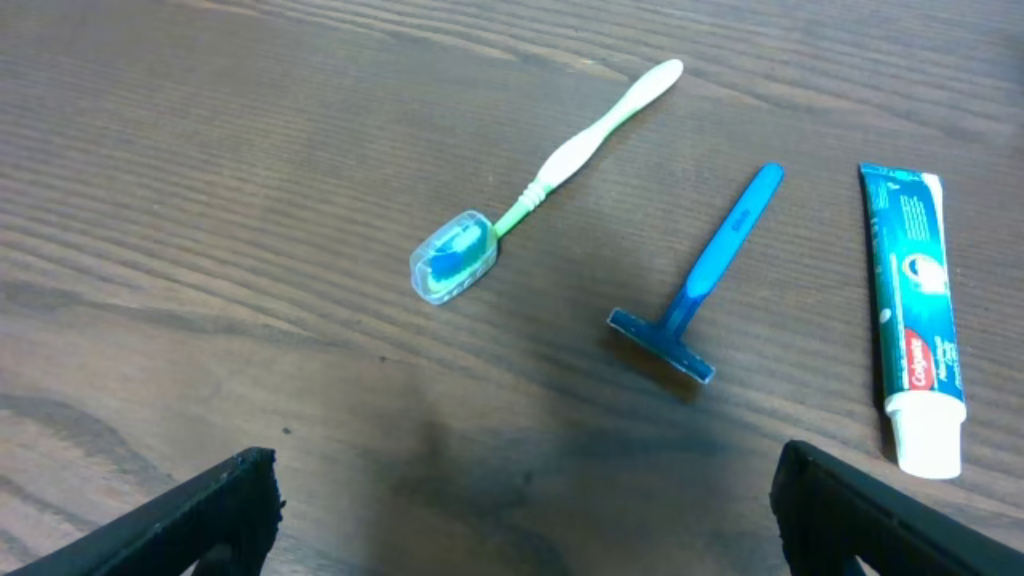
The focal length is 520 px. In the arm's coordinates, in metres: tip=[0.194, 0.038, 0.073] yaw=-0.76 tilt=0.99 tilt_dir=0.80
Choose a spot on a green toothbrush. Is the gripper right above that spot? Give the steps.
Green toothbrush: pixel (453, 256)
Where the gripper would land: (506, 527)
Error right in the picture ≈ -0.022 m
Error up in the picture ≈ 0.091 m
Picture right, in the arm's axes = (cos(yaw), sin(yaw)) = (cos(-0.76), sin(-0.76)) = (0.725, -0.689)
Picture up, in the arm's axes = (-sin(yaw), cos(yaw)) = (0.689, 0.725)
Move = error right × picture right + error up × picture up = -0.022 × (0.725, -0.689) + 0.091 × (0.689, 0.725) = (0.047, 0.081) m
Target = tip + move = (0.194, 0.038) + (0.047, 0.081) = (0.241, 0.119) m
Distance to move = √(0.047² + 0.081²) = 0.094 m
Lined up (within 0.02 m)? 0.094 ≥ 0.02, so no
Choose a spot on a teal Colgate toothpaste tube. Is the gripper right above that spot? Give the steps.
Teal Colgate toothpaste tube: pixel (925, 408)
Where the gripper would land: (506, 527)
Error right in the picture ≈ 0.137 m
Error up in the picture ≈ 0.035 m
Picture right, in the arm's axes = (cos(yaw), sin(yaw)) = (cos(-0.76), sin(-0.76)) = (0.725, -0.689)
Picture up, in the arm's axes = (-sin(yaw), cos(yaw)) = (0.689, 0.725)
Move = error right × picture right + error up × picture up = 0.137 × (0.725, -0.689) + 0.035 × (0.689, 0.725) = (0.123, -0.069) m
Target = tip + move = (0.194, 0.038) + (0.123, -0.069) = (0.317, -0.031) m
Distance to move = √(0.123² + (-0.069)²) = 0.141 m
Lined up (within 0.02 m)? 0.141 ≥ 0.02, so no
